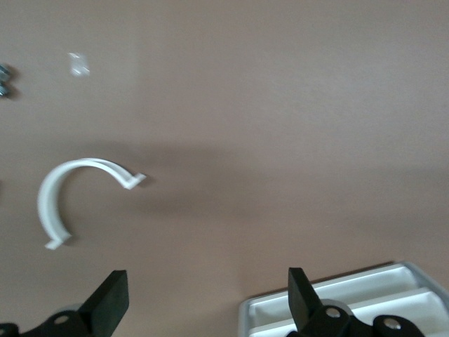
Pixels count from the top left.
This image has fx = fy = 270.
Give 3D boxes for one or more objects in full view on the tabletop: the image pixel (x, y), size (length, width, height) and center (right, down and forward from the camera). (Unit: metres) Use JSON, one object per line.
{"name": "white curved plastic part", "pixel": [48, 196], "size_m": [0.198, 0.098, 0.024], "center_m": [-0.231, 0.036, 0.431]}

